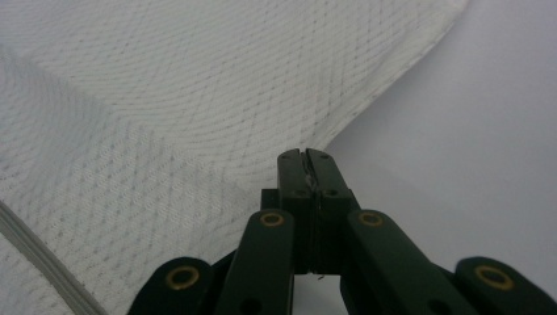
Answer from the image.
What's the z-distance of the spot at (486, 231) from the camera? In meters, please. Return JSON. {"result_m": 0.134}
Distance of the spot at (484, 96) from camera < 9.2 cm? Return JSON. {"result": false}
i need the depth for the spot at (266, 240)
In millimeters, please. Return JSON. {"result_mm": 67}
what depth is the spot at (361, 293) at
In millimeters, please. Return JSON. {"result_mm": 67}
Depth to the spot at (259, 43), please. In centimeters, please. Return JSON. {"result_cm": 20.3}
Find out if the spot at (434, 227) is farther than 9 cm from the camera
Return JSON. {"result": true}
